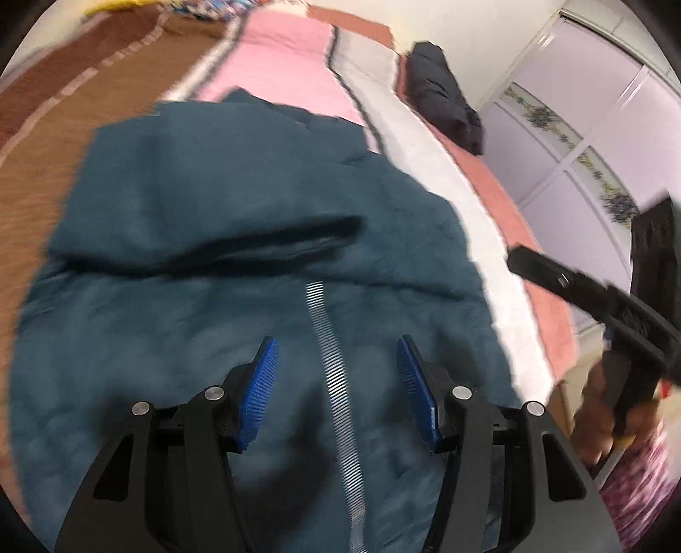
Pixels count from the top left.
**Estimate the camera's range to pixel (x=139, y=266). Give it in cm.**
14.0 cm

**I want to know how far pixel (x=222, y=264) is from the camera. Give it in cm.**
18.2 cm

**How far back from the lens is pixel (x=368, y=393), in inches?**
7.3 in

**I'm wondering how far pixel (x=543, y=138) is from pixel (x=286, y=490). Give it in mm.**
1899 mm

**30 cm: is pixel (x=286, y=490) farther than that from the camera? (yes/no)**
no

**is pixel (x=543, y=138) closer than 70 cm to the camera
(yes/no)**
no

